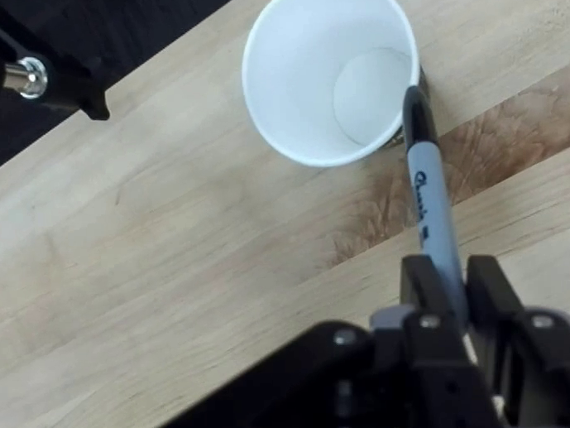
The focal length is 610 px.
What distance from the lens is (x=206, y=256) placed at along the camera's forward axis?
0.444 meters

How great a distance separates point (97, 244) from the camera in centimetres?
48.3

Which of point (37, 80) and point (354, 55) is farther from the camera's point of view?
point (354, 55)

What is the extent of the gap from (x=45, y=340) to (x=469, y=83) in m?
0.385

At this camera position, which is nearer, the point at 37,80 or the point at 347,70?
the point at 37,80

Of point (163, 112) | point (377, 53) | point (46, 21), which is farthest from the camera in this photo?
point (46, 21)

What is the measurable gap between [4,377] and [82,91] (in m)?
0.312

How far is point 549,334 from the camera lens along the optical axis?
0.386 feet

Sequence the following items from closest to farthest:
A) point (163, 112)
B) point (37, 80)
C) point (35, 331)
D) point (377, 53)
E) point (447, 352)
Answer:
point (447, 352), point (37, 80), point (377, 53), point (163, 112), point (35, 331)

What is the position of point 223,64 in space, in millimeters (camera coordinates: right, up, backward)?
(-41, 103, -430)

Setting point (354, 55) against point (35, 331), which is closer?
point (354, 55)

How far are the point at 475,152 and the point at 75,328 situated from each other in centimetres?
33.6

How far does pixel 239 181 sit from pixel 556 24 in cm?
22.5

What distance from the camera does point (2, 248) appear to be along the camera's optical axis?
52.3 centimetres

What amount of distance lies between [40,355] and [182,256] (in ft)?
0.533

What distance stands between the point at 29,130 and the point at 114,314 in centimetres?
133.5

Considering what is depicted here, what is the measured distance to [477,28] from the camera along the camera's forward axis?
0.360 m

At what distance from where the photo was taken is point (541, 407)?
0.355ft

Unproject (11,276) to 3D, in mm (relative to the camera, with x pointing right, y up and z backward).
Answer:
(-223, -52, -521)

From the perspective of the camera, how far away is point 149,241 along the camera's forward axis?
0.463 m

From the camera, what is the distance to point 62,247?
0.497 meters

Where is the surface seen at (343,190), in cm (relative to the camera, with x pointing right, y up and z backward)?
(3.9, 1.5, -39.9)

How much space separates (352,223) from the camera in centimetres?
39.8
